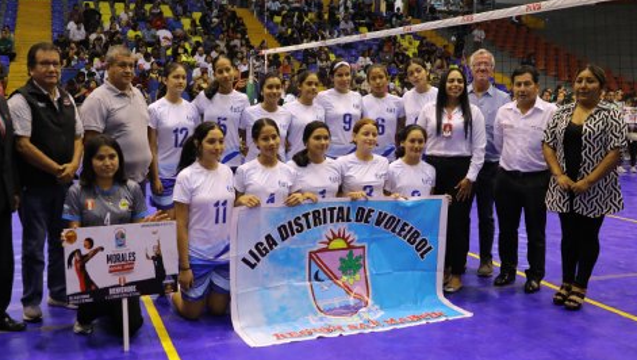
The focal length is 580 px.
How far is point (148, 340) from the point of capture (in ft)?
13.1

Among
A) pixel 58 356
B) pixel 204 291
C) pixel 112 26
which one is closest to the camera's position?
pixel 58 356

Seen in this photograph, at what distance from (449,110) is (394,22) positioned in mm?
21410

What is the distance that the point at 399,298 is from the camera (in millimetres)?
4721

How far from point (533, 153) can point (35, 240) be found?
13.3ft

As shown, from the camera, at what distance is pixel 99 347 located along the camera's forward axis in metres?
3.85

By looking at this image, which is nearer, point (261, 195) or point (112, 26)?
point (261, 195)

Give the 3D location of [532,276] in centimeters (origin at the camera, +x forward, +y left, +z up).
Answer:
(533, -185, -84)

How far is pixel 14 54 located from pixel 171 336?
45.8 ft

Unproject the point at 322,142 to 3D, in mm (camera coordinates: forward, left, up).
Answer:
(4539, -26, 290)

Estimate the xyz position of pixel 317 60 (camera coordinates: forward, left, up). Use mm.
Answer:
(19126, 60, 3950)

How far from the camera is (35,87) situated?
3.99 meters

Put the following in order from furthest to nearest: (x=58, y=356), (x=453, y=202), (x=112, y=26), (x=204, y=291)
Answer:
(x=112, y=26) → (x=453, y=202) → (x=204, y=291) → (x=58, y=356)

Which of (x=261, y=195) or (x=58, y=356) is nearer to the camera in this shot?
(x=58, y=356)

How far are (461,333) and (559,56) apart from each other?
26608 mm

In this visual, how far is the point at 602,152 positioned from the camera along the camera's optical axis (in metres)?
4.67

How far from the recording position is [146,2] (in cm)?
2198

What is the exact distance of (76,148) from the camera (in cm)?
422

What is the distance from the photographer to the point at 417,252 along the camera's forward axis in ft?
15.8

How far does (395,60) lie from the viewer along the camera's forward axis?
21.3m

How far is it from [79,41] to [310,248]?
15.5 meters

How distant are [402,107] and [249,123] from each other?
1.63m

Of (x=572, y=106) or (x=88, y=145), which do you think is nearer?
(x=88, y=145)
